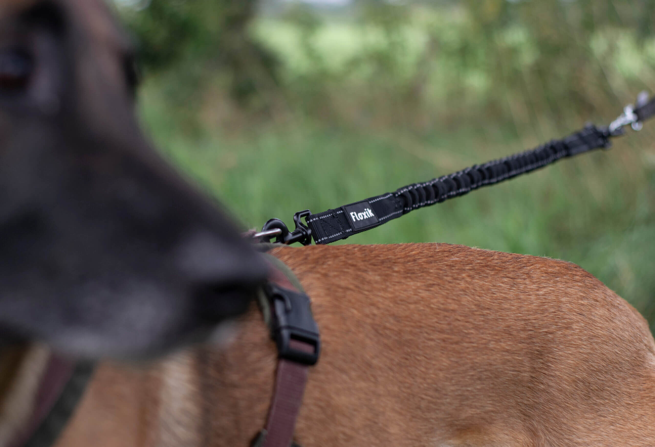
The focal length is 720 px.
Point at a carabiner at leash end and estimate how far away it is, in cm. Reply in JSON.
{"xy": [284, 231], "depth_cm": 63.5}
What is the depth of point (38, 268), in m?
0.363
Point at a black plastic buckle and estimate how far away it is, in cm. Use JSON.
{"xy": [293, 324], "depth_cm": 50.4}
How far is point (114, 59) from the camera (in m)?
0.388
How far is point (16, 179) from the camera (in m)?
0.363
